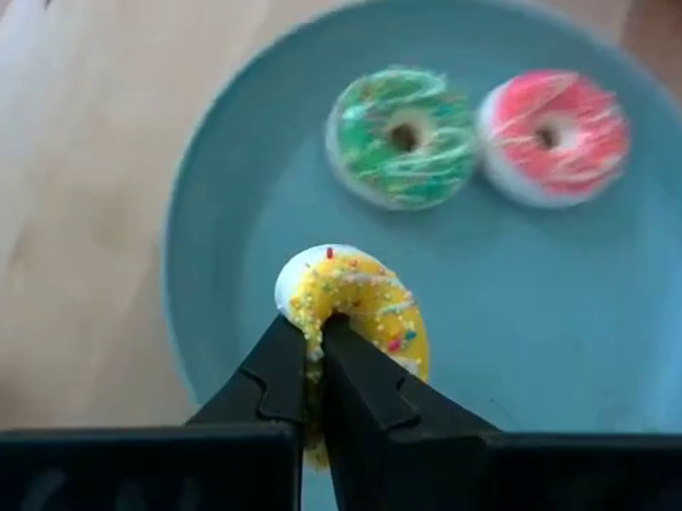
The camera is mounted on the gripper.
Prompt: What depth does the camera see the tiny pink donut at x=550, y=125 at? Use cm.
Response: 15.3

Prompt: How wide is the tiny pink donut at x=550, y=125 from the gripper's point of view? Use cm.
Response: 5.1

